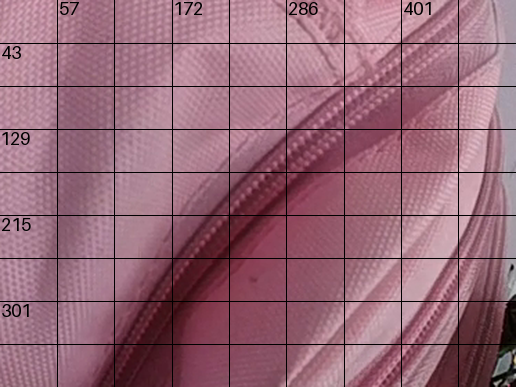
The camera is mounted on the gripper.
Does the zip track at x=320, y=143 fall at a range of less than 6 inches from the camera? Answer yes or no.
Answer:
yes
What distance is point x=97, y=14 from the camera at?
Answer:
2.2 inches
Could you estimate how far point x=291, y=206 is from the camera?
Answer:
3.3 inches
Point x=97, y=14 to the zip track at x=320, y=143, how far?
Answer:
1.7 inches
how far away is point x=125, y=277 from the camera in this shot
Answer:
2.8 inches
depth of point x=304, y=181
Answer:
3.3 inches
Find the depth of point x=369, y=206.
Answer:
3.1 inches
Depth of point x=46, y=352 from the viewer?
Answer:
2.5 inches
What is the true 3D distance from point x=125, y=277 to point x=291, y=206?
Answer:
1.2 inches
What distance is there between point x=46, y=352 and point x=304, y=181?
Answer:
2.1 inches
